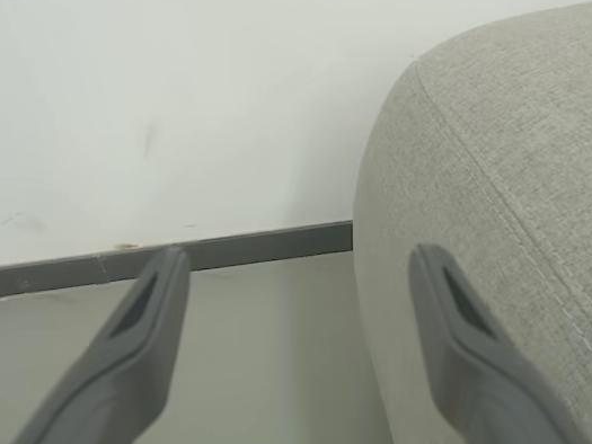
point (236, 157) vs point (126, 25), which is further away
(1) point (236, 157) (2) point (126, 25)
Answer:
(1) point (236, 157)
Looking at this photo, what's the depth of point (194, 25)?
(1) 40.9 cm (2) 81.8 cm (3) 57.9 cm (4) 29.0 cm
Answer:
(3) 57.9 cm
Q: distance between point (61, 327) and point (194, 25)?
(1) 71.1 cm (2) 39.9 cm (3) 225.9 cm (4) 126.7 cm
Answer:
(2) 39.9 cm
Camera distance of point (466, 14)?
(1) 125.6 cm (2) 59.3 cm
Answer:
(2) 59.3 cm
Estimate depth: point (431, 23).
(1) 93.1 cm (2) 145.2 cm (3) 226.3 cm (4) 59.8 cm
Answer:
(4) 59.8 cm
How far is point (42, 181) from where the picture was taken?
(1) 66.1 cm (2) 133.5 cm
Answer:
(1) 66.1 cm
